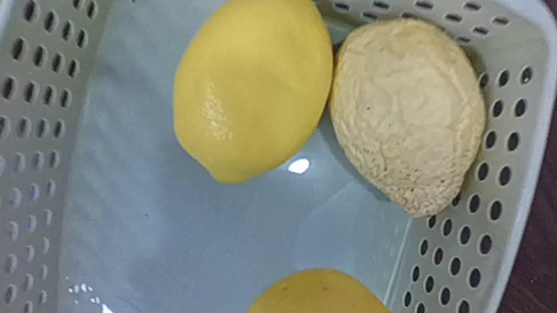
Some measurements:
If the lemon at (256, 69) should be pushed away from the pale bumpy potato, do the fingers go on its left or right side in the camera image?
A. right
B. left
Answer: A
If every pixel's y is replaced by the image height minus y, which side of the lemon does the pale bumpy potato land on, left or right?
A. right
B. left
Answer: A
